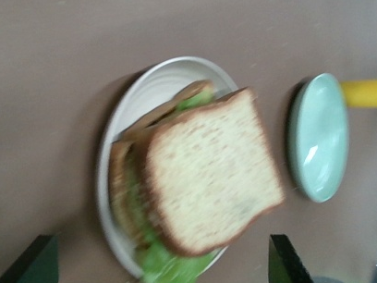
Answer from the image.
the sandwich located at 198,181 lateral side vs the fingertips	Right.
the sandwich located at 198,181 approach depth from the gripper tips	11.2 cm.
